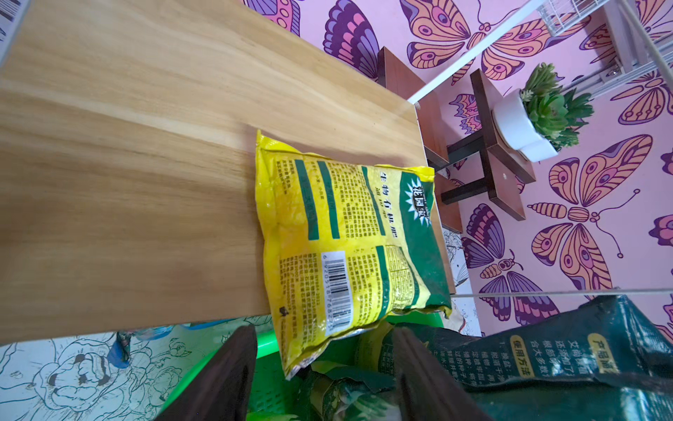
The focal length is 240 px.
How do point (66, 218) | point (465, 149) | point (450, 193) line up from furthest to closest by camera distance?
point (450, 193)
point (465, 149)
point (66, 218)

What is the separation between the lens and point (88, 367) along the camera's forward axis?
0.714 feet

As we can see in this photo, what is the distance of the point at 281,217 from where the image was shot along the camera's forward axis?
0.122 m

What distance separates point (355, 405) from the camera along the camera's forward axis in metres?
0.202

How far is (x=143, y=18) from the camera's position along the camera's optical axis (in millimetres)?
122

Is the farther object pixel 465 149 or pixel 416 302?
pixel 465 149

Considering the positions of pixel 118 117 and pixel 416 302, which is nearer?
pixel 118 117

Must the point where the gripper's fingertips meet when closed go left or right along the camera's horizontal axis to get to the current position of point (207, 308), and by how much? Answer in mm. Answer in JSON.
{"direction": "left", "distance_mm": 52}

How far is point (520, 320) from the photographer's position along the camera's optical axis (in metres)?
0.569

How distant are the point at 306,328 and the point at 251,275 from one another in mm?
37

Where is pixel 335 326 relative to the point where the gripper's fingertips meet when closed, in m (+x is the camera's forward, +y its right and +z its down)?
(0.020, 0.004, 0.004)

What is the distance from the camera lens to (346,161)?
180 mm

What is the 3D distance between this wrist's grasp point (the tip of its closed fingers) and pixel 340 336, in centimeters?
3.0

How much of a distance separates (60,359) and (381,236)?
29.9 cm

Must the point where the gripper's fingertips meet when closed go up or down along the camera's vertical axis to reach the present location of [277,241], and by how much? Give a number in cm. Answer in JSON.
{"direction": "up", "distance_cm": 3.4}

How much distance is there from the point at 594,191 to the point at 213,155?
0.733m

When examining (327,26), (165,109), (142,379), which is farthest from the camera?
(327,26)

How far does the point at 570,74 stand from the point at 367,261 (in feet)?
2.309

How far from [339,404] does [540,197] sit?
648 mm

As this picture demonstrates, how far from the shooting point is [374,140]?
208 millimetres

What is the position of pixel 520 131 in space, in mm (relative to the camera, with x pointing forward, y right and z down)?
(320, 264, -96)

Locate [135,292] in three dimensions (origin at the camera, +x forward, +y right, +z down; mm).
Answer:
(92, -74, 31)

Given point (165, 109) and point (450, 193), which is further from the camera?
point (450, 193)

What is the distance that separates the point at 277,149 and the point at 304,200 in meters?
0.033

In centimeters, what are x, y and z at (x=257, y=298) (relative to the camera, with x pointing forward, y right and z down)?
(11.8, -3.4, 4.3)

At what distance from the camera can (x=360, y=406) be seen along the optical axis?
0.197 metres

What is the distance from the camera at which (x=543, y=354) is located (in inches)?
7.09
